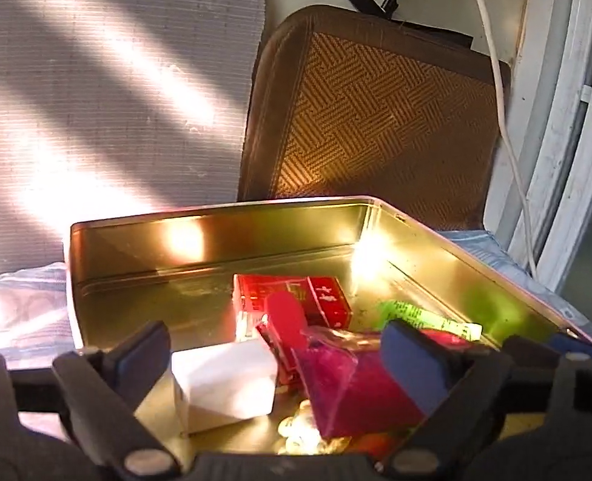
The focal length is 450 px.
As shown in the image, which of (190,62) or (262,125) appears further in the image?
(262,125)

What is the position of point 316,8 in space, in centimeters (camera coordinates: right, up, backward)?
(1.9, 20.5, -36.2)

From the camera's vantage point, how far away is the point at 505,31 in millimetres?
510

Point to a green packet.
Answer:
(429, 318)

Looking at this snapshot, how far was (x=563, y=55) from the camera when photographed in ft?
1.66

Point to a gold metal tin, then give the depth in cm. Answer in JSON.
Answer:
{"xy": [126, 255], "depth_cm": 37.0}

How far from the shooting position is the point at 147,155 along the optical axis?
365 millimetres

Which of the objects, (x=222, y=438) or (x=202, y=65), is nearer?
(x=222, y=438)

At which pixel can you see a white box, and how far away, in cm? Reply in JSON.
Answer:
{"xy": [226, 385], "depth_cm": 24.2}

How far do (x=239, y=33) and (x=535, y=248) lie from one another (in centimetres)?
48.1

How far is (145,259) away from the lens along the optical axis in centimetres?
38.2

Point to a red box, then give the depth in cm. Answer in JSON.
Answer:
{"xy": [320, 297], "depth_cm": 37.0}

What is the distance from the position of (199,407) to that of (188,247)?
0.19 metres

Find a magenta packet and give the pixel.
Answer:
(356, 382)

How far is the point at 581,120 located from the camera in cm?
50.2

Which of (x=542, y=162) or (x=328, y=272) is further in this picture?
(x=542, y=162)

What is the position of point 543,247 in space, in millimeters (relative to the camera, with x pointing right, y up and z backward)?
(342, -12, -558)

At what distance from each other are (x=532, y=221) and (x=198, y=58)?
1.623 ft

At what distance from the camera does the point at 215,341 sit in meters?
0.34

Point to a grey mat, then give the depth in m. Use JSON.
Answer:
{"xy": [29, 18], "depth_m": 0.263}

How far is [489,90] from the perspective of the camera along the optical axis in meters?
0.49

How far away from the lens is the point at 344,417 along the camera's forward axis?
0.753ft

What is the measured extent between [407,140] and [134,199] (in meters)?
0.29
